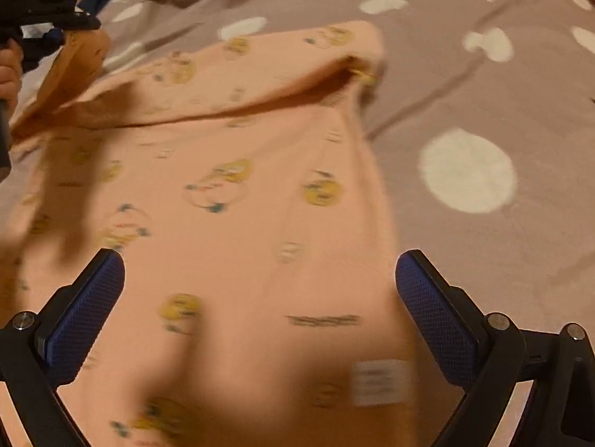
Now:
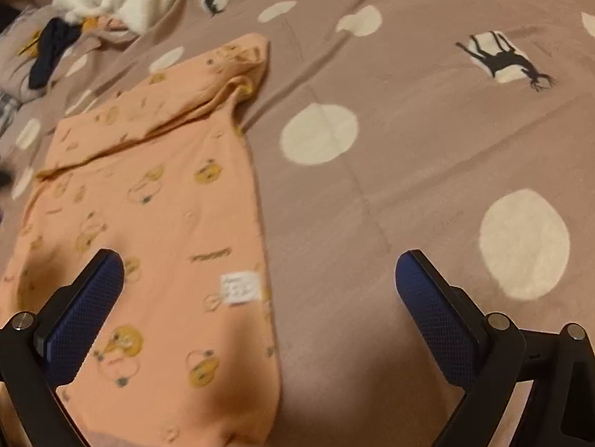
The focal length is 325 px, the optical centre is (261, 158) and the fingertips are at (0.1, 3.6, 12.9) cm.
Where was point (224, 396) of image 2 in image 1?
out of view
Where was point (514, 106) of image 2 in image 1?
out of view
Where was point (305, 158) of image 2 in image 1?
[457, 202]
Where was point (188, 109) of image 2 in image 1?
[285, 92]
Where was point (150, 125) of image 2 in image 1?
[227, 101]
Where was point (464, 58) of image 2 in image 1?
out of view
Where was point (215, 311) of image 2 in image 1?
[330, 408]
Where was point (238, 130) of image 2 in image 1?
[363, 140]
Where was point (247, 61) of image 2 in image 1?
[369, 52]
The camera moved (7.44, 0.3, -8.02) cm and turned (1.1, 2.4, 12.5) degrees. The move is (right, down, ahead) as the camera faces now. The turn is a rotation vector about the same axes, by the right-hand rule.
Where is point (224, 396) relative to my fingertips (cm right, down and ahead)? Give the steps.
Match in image 1: out of view, so can't triangulate
Estimated depth ≈ 14.1 cm
Right of the camera ≈ -2.0 cm
Down from the camera ≈ 12.9 cm
Offset = (right, down, depth) − fingertips = (-2.0, 12.9, 14.1) − (0.1, 3.6, 12.9) = (-2.1, 9.3, 1.2) cm
Between the fingers? no
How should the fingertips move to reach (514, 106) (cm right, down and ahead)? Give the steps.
Match in image 1: out of view, so can't triangulate
Estimated depth ≈ 19.1 cm
Right of the camera ≈ 19.4 cm
Down from the camera ≈ -4.0 cm
Offset = (right, down, depth) − fingertips = (19.4, -4.0, 19.1) − (0.1, 3.6, 12.9) = (19.3, -7.6, 6.2) cm
Between the fingers? no
